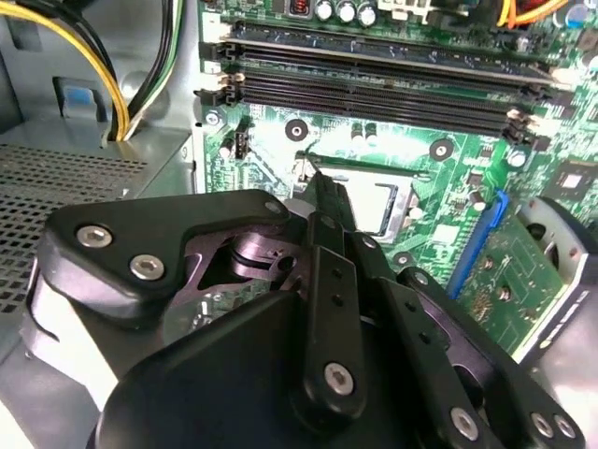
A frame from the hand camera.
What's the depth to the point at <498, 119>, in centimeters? 17.3 cm
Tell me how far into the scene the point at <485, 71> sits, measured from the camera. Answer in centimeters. 14.0 cm
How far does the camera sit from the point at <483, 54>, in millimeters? 161 mm
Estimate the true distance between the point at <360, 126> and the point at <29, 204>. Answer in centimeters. 14.7 cm
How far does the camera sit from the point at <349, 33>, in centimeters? 15.9 cm
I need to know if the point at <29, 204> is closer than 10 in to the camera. yes
